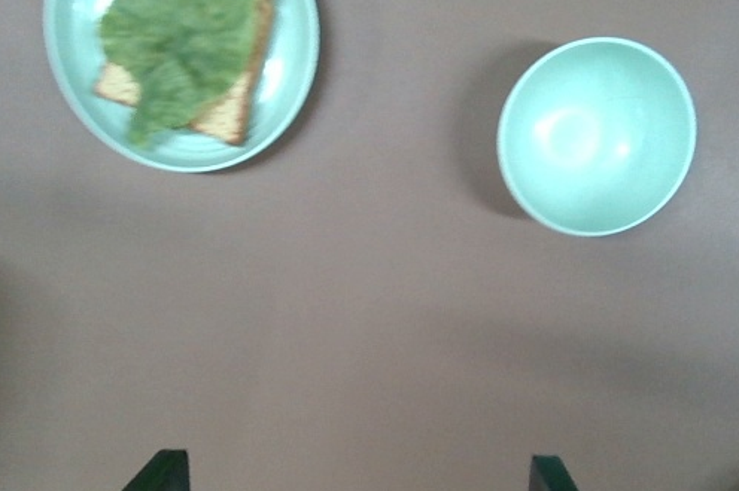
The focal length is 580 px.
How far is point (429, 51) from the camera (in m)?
0.439
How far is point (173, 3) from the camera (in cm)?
40.5
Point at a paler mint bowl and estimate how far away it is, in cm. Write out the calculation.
Position in the image: (596, 137)
Edge pixels: (496, 136), (696, 136)
Size in pixels = 696 - 496 = 200 px
True size ≈ 13.8 cm
Depth = focal length · true size / size in pixels = 580 · 13.8 / 200 = 40.0 cm
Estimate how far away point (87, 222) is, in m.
0.474
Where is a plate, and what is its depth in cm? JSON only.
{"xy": [63, 8], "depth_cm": 41.8}
